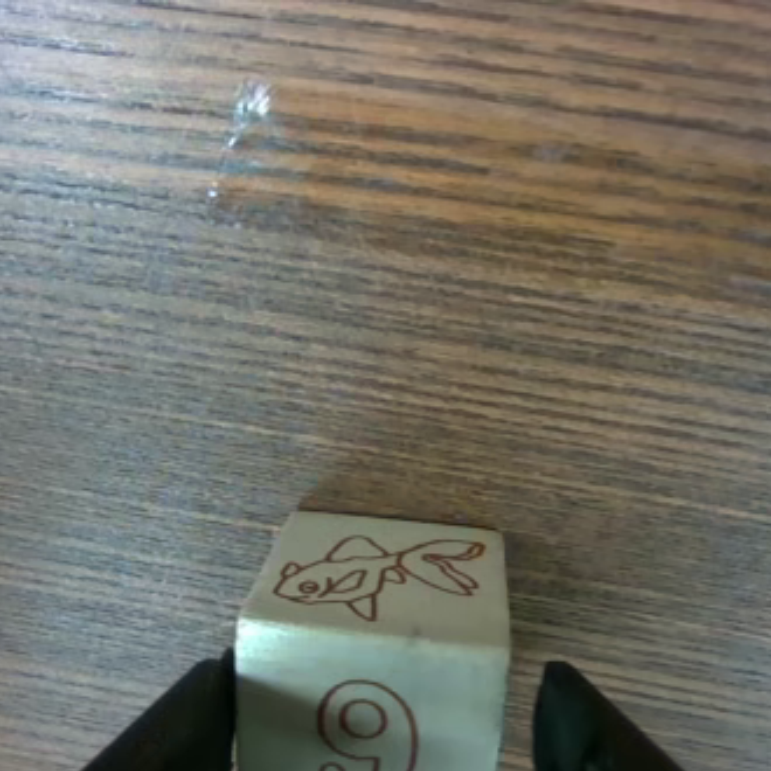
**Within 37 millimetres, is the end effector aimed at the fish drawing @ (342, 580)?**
Yep.

